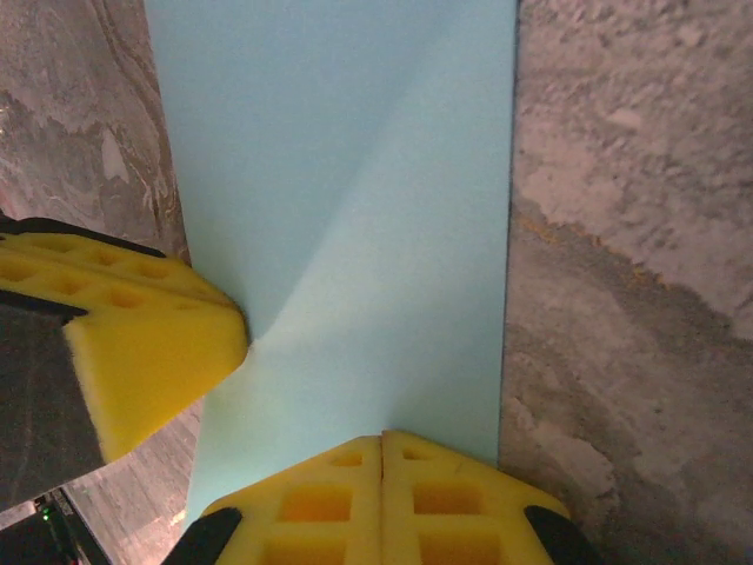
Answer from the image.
For the fingers to point right at the light cyan-blue paper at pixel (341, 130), the wrist-cam view says move up.
The light cyan-blue paper has a depth from the camera of 3.3 inches.
Seen from the wrist camera, the light cyan-blue paper is offset from the fingertips by 0.3 inches left.
